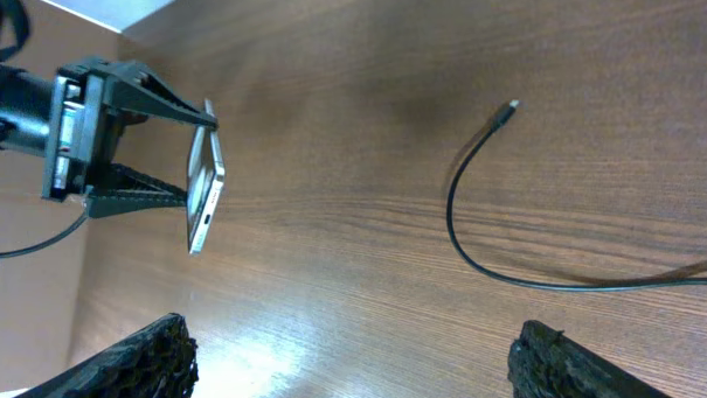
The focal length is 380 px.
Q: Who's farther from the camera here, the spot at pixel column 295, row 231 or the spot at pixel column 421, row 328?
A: the spot at pixel column 295, row 231
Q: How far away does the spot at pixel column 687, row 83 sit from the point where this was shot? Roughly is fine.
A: I'd estimate 25 centimeters.
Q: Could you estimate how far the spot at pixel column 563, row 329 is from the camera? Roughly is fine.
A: 28 centimeters, roughly.
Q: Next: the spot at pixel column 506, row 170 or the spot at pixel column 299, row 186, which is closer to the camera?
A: The spot at pixel column 506, row 170, I think.
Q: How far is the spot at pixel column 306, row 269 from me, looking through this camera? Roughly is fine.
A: That's 44 centimeters.
